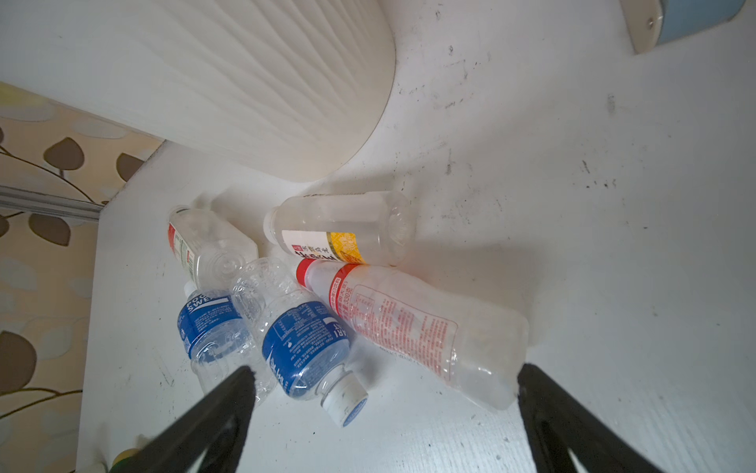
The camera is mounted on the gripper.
Input: Suppose the picture is spun 180°: on which side of the red-printed bottle @ (466, 337) does the blue-labelled bottle @ (300, 337) land, left or right?
Output: Right.
Input: Suppose something hits the red-printed bottle @ (466, 337) on the side opposite the blue-labelled bottle @ (300, 337). Does the red-printed bottle @ (466, 337) move left or right in the image?
Output: Left.
